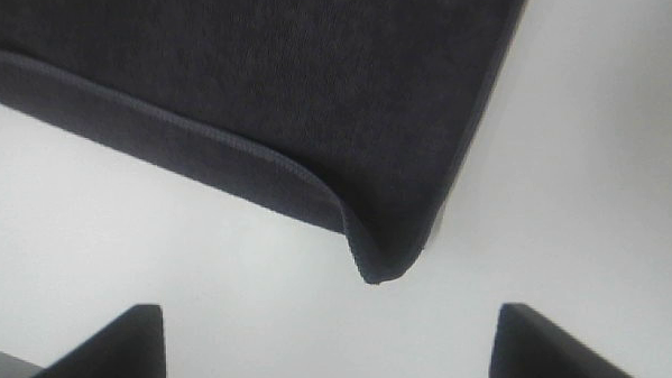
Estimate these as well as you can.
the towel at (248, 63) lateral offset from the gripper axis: left 0.041 metres
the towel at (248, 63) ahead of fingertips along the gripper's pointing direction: 0.229 metres
